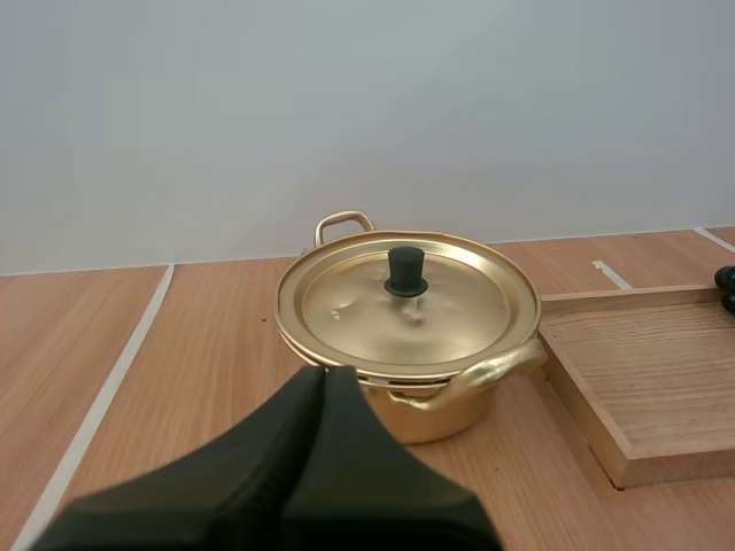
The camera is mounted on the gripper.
**Based on this photo, what's the distance between the pot at (408, 346) and the spot at pixel (14, 214)? No need to be exact. Reply in plain English.**
Somewhere around 42 cm.

**How far apart, point to point, are the spot at pixel (215, 341) and the spot at pixel (551, 83)? No need to be exact. Reply in plain English.**
About 39 cm, straight-line.

**Identify the one closer to the camera: the spot at pixel (507, 421) or the pot at (408, 346). Reply in plain English.**
It's the pot at (408, 346).

**farther from camera: the spot at pixel (14, 214) than the spot at pixel (561, 426)?**
Yes

**Is the camera closer to the spot at pixel (551, 83) than to the spot at pixel (215, 341)?**
No

**Which is closest to the camera between the spot at pixel (699, 466) and the spot at pixel (22, 43)? Reply in plain English.**
The spot at pixel (699, 466) is the nearer one.

